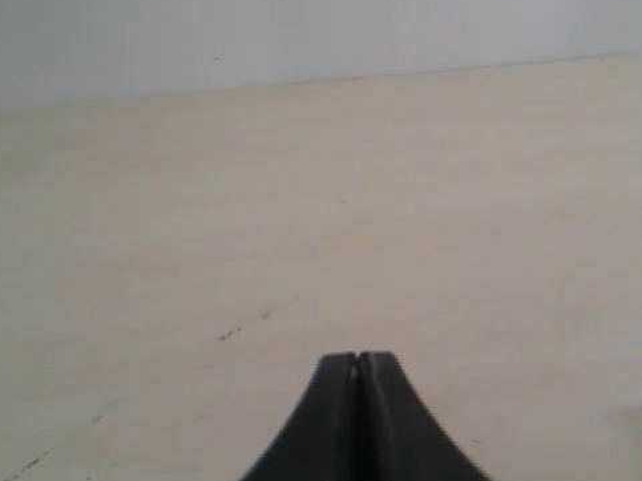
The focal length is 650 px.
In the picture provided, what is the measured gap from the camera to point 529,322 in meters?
0.378

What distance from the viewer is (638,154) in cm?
52.6

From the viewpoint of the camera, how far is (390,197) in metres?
0.495

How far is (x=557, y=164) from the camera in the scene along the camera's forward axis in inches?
20.51

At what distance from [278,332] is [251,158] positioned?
0.215m

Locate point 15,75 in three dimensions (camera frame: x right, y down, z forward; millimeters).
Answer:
(-292, -159, 644)

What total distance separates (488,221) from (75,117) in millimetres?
410

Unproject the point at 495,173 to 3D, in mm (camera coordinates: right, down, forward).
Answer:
(139, -54, 515)

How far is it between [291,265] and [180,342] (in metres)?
0.091

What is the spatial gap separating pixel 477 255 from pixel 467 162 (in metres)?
0.126

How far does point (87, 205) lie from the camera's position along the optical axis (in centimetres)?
51.0

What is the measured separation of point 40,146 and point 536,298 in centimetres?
44.3

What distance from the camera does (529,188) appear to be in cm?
49.4

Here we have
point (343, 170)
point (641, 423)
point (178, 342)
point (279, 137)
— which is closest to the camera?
point (641, 423)

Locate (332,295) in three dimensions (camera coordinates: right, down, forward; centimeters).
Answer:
(0.8, 3.4, 40.7)

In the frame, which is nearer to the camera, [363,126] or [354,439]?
[354,439]

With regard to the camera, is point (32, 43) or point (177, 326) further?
point (32, 43)

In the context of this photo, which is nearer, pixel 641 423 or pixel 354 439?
pixel 354 439

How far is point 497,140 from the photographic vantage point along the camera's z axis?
560mm

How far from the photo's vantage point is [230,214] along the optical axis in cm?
48.8

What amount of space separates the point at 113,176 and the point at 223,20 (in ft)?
0.648

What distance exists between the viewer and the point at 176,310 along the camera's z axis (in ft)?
1.327

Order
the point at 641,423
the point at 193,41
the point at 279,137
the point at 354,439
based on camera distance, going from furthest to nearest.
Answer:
the point at 193,41
the point at 279,137
the point at 641,423
the point at 354,439
